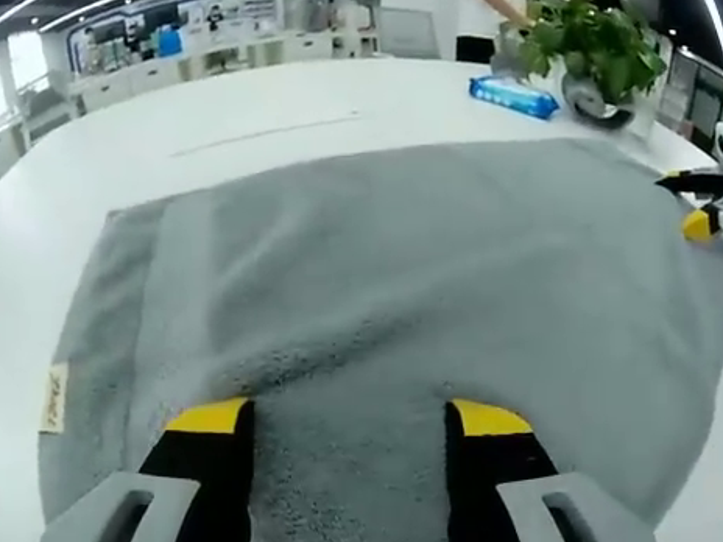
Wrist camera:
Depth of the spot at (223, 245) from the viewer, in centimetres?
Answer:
18.7
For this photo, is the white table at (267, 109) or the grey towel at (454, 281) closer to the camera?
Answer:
grey towel
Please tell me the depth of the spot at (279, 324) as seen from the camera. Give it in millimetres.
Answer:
149
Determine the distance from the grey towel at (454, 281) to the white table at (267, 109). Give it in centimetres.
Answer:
38.7
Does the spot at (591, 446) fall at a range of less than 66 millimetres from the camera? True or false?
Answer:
false
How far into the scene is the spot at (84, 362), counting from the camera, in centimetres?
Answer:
12.3
